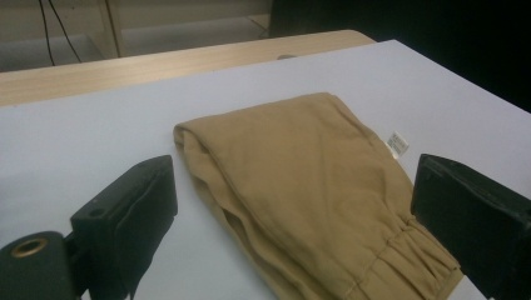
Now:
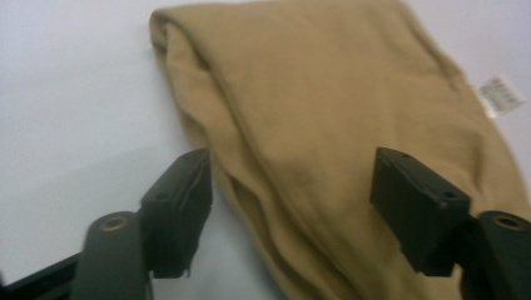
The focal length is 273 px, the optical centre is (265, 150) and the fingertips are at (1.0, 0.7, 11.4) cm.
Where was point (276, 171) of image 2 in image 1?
[249, 202]
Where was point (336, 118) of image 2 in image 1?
[285, 171]
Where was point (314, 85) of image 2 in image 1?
[272, 154]
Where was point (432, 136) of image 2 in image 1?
[355, 175]
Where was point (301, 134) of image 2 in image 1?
[262, 183]
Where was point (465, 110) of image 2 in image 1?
[377, 156]
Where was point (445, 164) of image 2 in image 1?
[364, 190]
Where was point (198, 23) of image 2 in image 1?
[200, 127]
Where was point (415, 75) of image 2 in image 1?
[345, 139]
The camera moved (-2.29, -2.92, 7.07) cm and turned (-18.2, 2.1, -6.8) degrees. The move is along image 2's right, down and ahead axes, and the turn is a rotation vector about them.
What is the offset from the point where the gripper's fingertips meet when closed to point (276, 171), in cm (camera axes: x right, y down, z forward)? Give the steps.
Same point in image 1: (249, 202)
Lens distortion: small
Without the rotation = (249, 202) rotated by (18.2, -2.1, 6.8) degrees = (238, 112)
Disparity in y = 112 − 171 = -59 px
Pixels from centre = 112 − 150 = -38 px
Depth = (focal length × move down − pixels from centre × move ahead) ÷ disparity = (273 × (-2.92) − (-38) × 7.07) ÷ (-59) = (-797.16 − (-268.66)) ÷ (-59) = -528.5 ÷ (-59) = 9.0 cm
Right of the camera = (x − centre x) × depth ÷ focal length = (276 − 265) × 9.0 ÷ 273 = 0.4 cm
Down from the camera = (y − centre y) × depth ÷ focal length = (171 − 150) × 9.0 ÷ 273 = 0.7 cm
From the fingertips = (right, down, depth) − fingertips = (0.4, 0.7, 9.0) − (1.0, 0.7, 11.4) = (-0.6, 0.0, -2.4) cm
Would closing now pinch that exact spot? yes
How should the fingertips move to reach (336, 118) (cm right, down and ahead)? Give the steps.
Same point in image 1: (285, 171)
Lens distortion: small
Without the rotation = (285, 171) rotated by (18.2, -2.1, 6.8) degrees = (278, 85)
Disparity in x = 278 − 336 = -58 px
Pixels from centre = 278 − 265 = 13 px
Depth = (focal length × move right − pixels from centre × move ahead) ÷ disparity = (273 × (-2.29) − 13 × 7.07) ÷ (-58) = (-625.17 − 91.91) ÷ (-58) = -717.08 ÷ (-58) = 12.4 cm
Right of the camera = (x − centre x) × depth ÷ focal length = (336 − 265) × 12.4 ÷ 273 = 3.2 cm
Down from the camera = (y − centre y) × depth ÷ focal length = (118 − 150) × 12.4 ÷ 273 = -1.5 cm
From the fingertips = (right, down, depth) − fingertips = (3.2, -1.5, 12.4) − (1.0, 0.7, 11.4) = (2.2, -2.2, 1.0) cm
Would closing now pinch that exact spot? no
